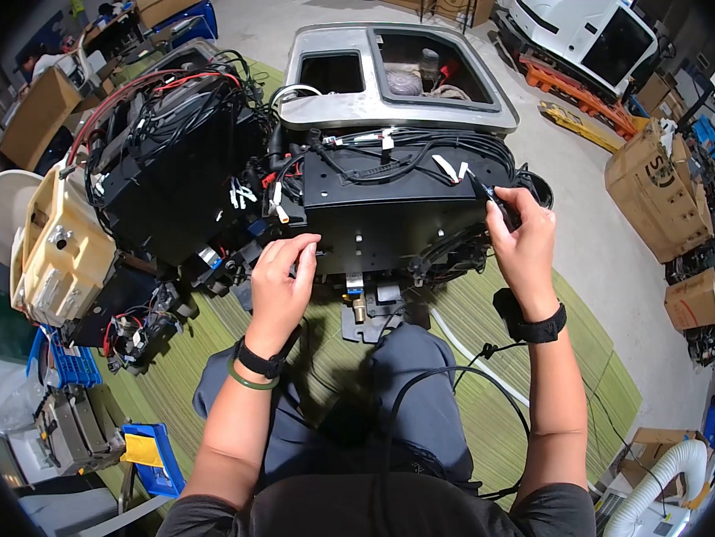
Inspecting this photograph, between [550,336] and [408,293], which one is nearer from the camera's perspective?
[550,336]

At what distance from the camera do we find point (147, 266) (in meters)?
0.620

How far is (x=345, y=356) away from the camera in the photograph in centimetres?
83.1

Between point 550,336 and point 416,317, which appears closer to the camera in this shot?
point 550,336

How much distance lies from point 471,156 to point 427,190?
0.091m

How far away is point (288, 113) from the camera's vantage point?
0.341 meters

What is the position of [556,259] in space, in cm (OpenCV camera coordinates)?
(83.4, -3.8, 93.4)

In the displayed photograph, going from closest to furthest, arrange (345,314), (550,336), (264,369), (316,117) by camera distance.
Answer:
(550,336)
(264,369)
(316,117)
(345,314)

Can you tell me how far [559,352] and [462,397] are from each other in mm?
676

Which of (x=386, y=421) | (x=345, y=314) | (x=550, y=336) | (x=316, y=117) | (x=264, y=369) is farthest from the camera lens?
(x=345, y=314)

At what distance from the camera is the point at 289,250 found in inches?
11.17

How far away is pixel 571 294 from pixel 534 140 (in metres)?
0.758

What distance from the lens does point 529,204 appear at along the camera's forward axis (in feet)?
0.757

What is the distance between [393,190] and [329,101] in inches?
7.21

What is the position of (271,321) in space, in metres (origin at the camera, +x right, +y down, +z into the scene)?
(-0.092, 0.056, 0.280)

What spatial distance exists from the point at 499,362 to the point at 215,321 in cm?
100.4

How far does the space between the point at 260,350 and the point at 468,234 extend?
1.018 ft

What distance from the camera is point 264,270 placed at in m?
0.272

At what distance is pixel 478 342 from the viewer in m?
0.880

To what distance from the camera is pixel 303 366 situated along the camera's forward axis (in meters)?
0.800

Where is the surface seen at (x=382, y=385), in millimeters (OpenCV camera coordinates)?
(40, 190, 420)

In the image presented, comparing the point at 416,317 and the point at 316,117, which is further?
the point at 416,317

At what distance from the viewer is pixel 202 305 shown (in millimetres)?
890
